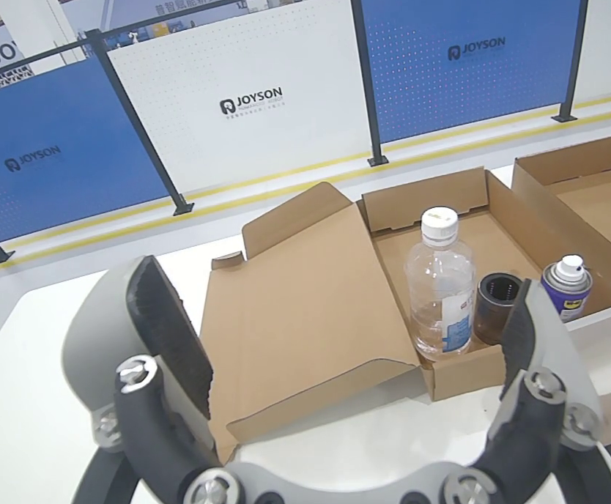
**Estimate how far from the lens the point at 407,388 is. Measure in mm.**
Roughly 366 millimetres

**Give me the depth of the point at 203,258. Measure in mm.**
Roughly 641 millimetres

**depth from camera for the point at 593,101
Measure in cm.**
Roughly 236 centimetres

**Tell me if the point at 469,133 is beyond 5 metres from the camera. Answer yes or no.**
No

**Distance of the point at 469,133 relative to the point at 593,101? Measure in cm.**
Roughly 98 centimetres

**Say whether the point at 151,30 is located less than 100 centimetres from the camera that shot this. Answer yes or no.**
No

